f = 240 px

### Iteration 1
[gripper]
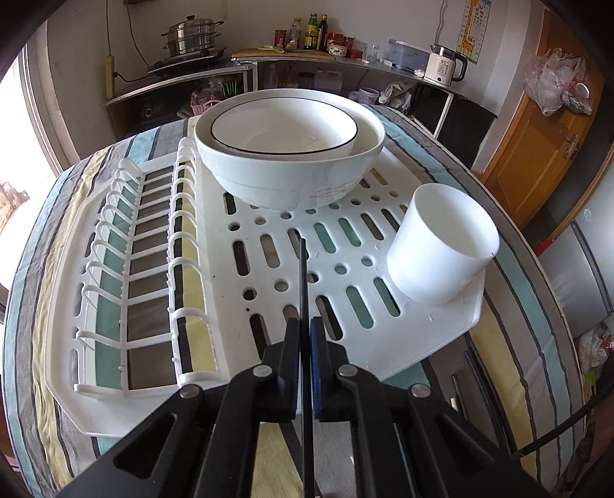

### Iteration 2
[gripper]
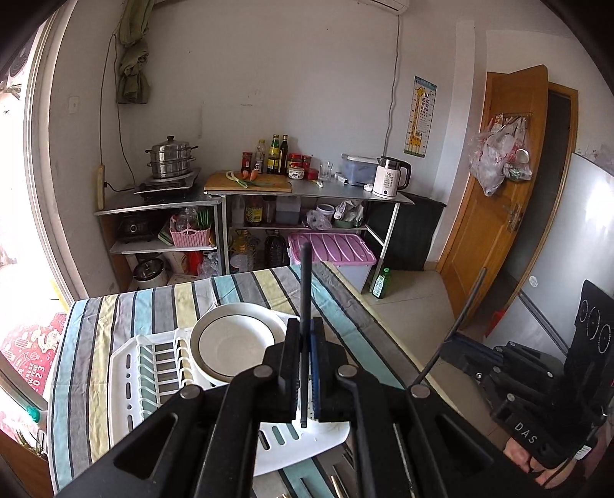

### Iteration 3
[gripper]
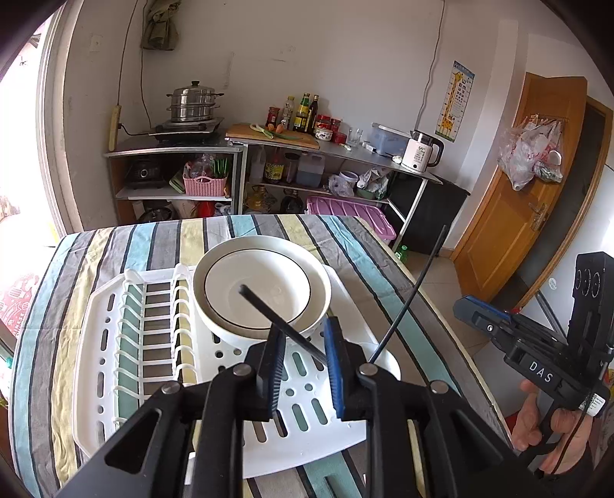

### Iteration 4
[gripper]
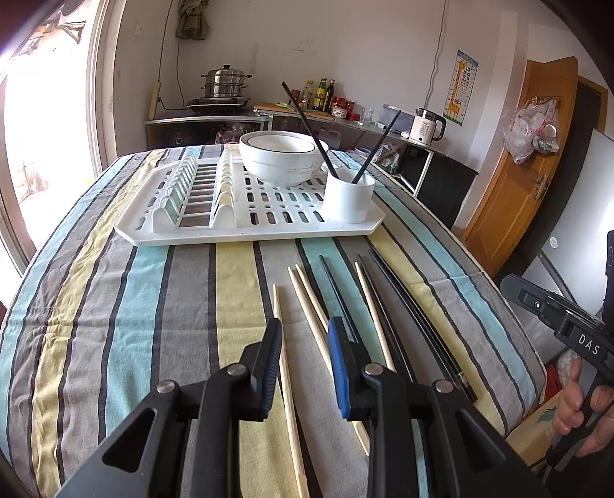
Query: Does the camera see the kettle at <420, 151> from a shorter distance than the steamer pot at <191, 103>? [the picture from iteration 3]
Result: no
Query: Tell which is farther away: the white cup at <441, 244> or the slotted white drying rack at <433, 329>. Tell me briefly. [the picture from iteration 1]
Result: Probably the slotted white drying rack.
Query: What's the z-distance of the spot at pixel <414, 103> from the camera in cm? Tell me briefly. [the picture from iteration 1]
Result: The camera is 116.9 centimetres from the spot at pixel <414, 103>.
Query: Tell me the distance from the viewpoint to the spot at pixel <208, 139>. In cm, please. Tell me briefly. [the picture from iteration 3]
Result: Its depth is about 94.2 centimetres.
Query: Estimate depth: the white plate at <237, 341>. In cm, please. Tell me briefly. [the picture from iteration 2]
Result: Close to 35.4 centimetres.
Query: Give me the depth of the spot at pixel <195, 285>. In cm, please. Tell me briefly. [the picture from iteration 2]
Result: 52.1 centimetres.
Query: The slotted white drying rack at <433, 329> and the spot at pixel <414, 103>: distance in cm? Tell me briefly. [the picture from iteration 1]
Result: 164.7 centimetres
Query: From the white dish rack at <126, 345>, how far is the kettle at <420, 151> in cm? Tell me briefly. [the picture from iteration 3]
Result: Close to 138.3 centimetres.
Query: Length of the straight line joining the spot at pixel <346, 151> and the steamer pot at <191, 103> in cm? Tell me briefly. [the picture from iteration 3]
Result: That's roughly 84.2 centimetres.
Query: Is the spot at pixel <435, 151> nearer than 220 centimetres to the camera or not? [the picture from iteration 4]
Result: yes
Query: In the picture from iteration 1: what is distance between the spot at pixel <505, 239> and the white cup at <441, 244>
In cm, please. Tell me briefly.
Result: Looks like 22.0 centimetres.
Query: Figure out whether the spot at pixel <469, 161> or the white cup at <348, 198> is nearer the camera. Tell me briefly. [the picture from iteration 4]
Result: Going with the white cup at <348, 198>.
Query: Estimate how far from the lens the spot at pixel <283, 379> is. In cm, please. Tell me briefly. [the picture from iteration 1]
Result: Approximately 7.6 centimetres.
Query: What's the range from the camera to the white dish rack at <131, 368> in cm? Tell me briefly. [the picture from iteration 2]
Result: Estimated at 30.7 centimetres.
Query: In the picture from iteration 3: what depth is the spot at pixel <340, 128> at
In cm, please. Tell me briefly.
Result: It's 133.6 centimetres away.
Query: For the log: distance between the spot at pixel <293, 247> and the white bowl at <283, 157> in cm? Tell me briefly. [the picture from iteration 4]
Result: approx 14.2 centimetres
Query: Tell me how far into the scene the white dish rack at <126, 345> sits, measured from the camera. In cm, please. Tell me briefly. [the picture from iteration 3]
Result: It's about 21.5 centimetres away.
